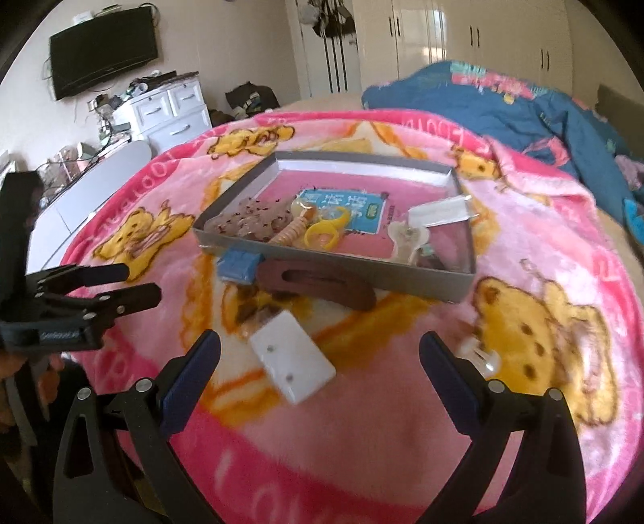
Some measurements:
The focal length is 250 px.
Prompt: Say the depth of point (221, 370). Roughly is fine. Use a full sentence.
Response: Point (221, 370) sits 18 cm from the camera.

Prompt: Say the depth of point (230, 254). Roughly is fine. Use a full sentence.
Response: Point (230, 254) sits 25 cm from the camera.

Prompt: Say the depth of point (364, 306). Roughly is fine. Use a full sentence.
Response: Point (364, 306) sits 21 cm from the camera.

Prompt: Say the depth of point (127, 199). Roughly is fine. Use a full sentence.
Response: Point (127, 199) sits 43 cm from the camera.

Prompt: Say the depth of point (282, 86). Roughly is fine. Use a full sentence.
Response: Point (282, 86) sits 248 cm from the camera.

Prompt: Say the depth of point (448, 292). Roughly is fine. Use a full sentence.
Response: Point (448, 292) sits 20 cm from the camera.

